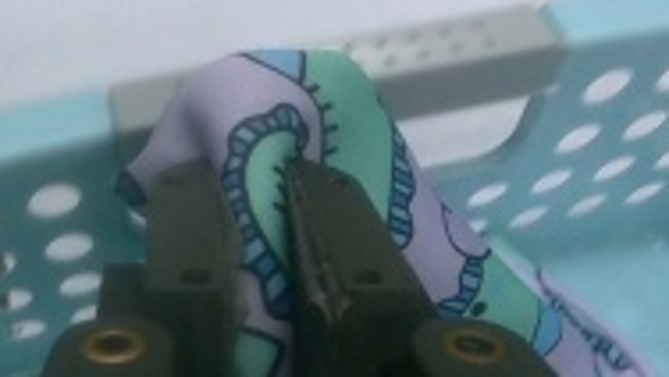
**Need depth of the spot at (186, 200) from the camera.**
3.7 inches.

**Need depth of the spot at (80, 168) from the camera.**
4.9 inches.

**The spot at (660, 40) or the spot at (478, 225): which one is farther away from the camera?**
The spot at (478, 225).

**need distance the spot at (660, 40) to the spot at (336, 147)**
2.8 inches.

**Please determine how far apart the spot at (80, 168) and the spot at (186, 200) are.**
1.6 inches.

